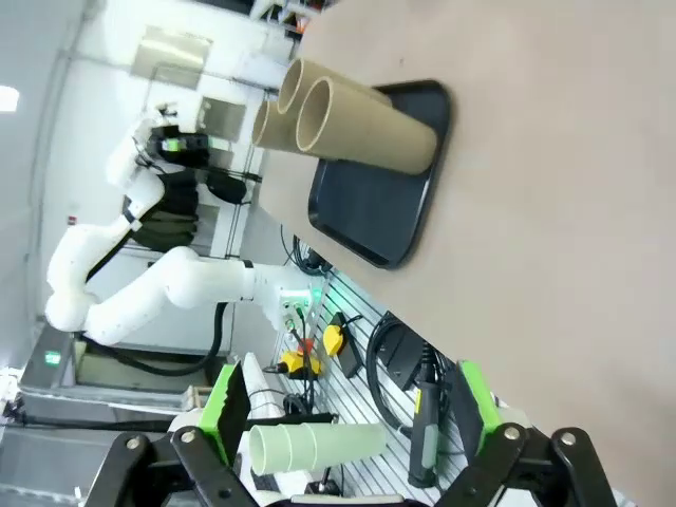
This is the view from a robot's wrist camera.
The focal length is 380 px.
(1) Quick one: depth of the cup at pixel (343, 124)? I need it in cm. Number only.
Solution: 38.1
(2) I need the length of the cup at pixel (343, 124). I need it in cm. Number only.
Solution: 17.2
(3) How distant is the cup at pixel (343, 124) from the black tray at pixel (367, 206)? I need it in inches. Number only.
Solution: 8.3
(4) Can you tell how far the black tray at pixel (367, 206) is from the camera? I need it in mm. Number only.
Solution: 581
